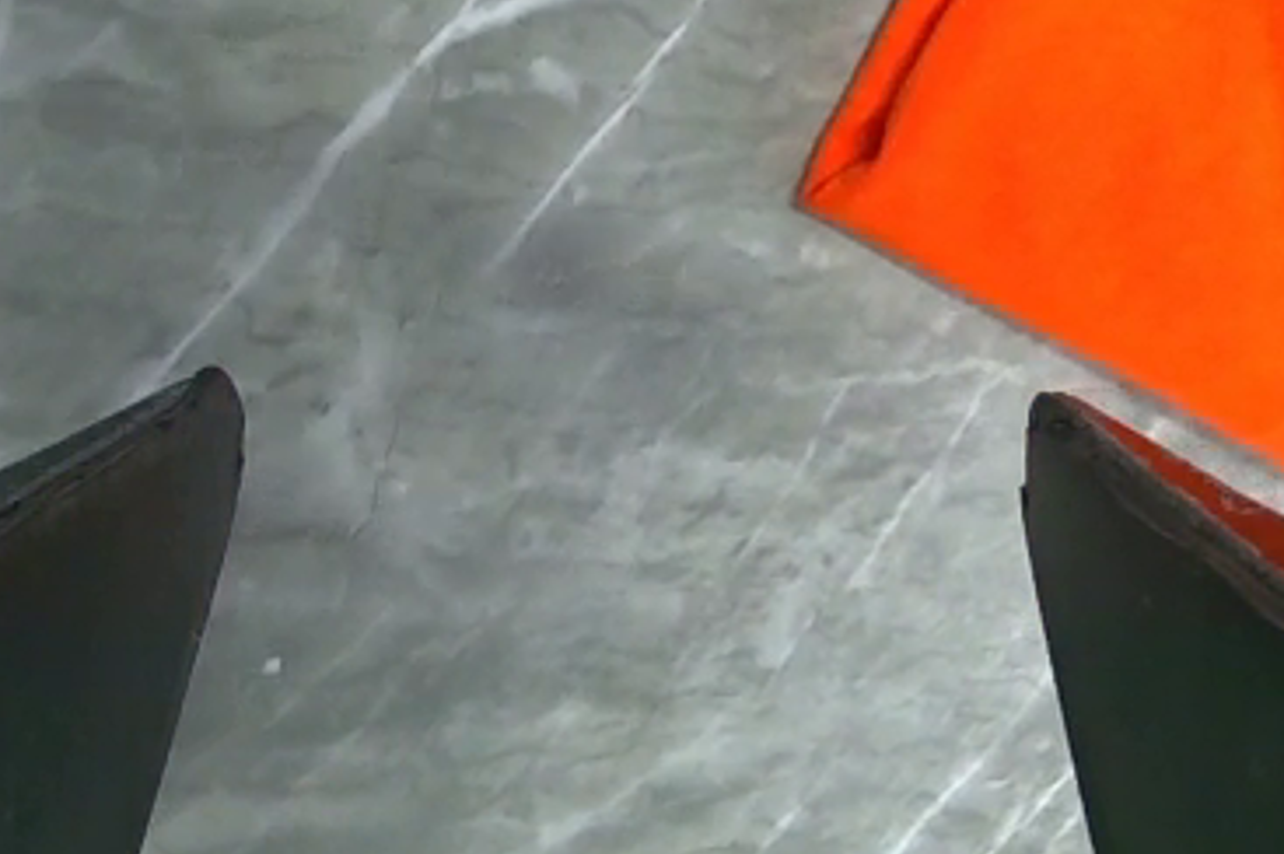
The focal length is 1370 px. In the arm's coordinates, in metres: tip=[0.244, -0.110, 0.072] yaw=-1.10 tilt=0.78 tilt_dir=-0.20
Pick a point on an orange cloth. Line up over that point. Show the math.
Orange cloth: pixel (1250, 82)
Spot straight below the gripper: (416, 268)
Error right in the image ≈ 0.154 m
Error up in the image ≈ 0.019 m
Image right, in the arm's axes = (cos(yaw), sin(yaw)) = (cos(-1.10), sin(-1.10)) = (0.454, -0.891)
Image up, in the arm's axes = (-sin(yaw), cos(yaw)) = (0.891, 0.454)
Move = error right × image right + error up × image up = 0.154 × (0.454, -0.891) + 0.019 × (0.891, 0.454) = (0.087, -0.129) m
New position = tip + move = (0.244, -0.110) + (0.087, -0.129) = (0.331, -0.239) m
Distance to move = √(0.087² + (-0.129)²) = 0.156 m
Lined up already (within 0.02 m)? 0.156 ≥ 0.02, so no
